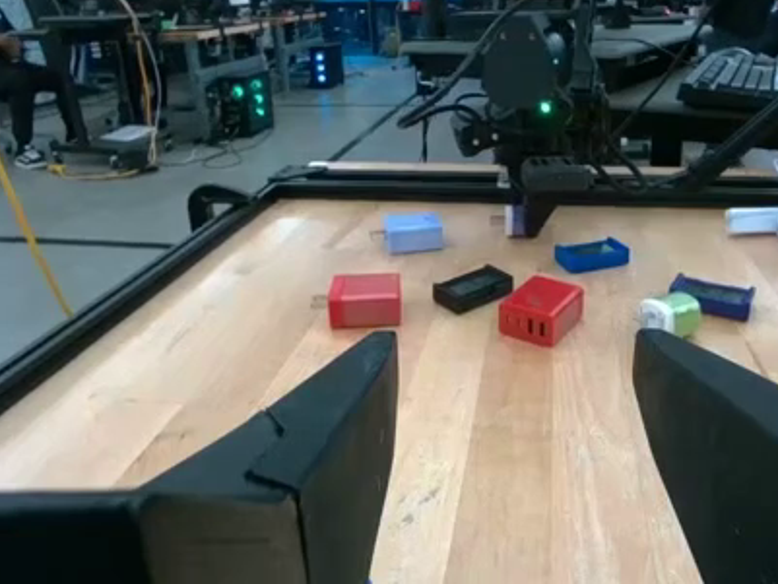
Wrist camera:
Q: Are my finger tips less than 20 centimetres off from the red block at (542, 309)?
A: no
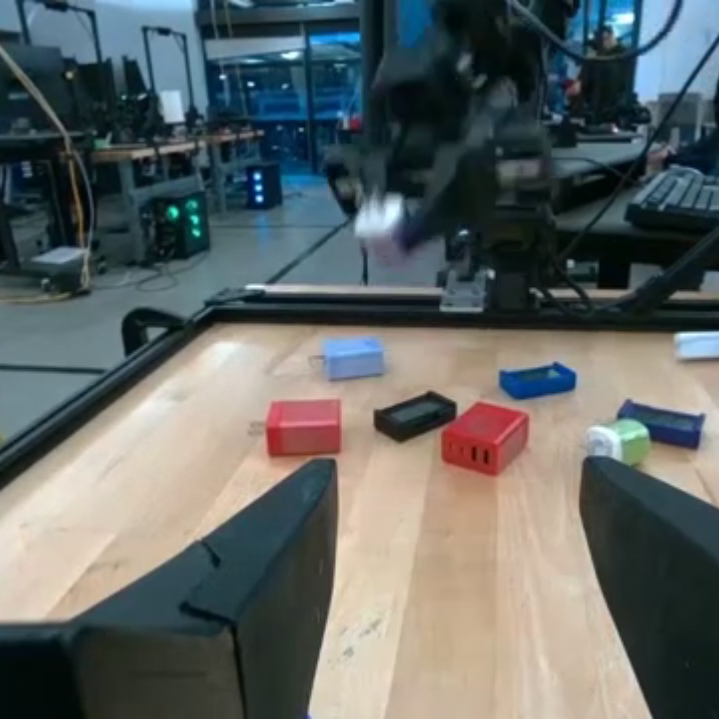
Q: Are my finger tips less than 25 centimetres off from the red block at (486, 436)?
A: no
